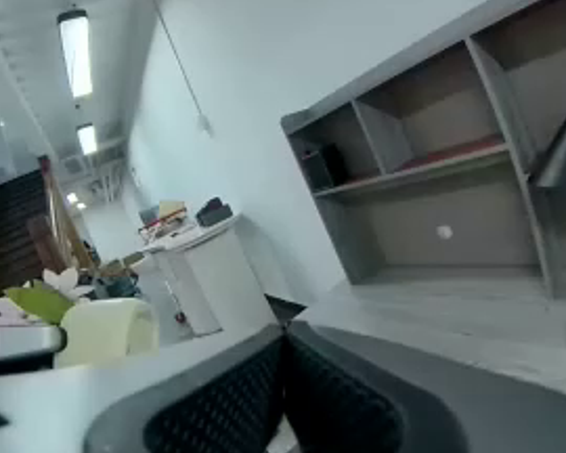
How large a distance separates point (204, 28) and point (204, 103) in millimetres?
460

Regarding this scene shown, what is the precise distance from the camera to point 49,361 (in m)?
0.257

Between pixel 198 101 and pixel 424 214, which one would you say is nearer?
pixel 424 214

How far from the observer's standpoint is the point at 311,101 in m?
1.053

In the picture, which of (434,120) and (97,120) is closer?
(434,120)

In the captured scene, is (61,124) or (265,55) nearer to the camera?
(265,55)

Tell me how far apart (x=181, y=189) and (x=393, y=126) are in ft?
8.258

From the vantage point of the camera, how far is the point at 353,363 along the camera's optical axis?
89 mm

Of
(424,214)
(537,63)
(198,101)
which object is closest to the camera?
(537,63)

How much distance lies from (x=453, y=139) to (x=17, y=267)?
14.591 feet

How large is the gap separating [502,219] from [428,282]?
0.892ft

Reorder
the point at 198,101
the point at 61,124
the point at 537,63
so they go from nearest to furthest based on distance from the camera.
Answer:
the point at 537,63
the point at 198,101
the point at 61,124

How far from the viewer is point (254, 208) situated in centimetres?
182.4

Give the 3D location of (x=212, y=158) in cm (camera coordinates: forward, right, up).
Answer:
(200.5, -46.1, 43.7)

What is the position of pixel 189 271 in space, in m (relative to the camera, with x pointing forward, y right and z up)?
(1.663, -0.491, -0.245)

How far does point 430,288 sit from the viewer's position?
0.829 meters

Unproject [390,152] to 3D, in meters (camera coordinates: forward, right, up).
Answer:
(0.761, 0.275, 0.184)

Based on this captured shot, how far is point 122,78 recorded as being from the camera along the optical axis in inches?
126.79

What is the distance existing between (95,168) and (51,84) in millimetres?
1668

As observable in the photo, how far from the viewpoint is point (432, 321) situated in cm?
70.0

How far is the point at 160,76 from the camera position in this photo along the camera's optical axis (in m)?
2.202

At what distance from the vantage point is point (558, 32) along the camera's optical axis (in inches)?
15.82

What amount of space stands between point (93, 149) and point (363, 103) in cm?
423.6
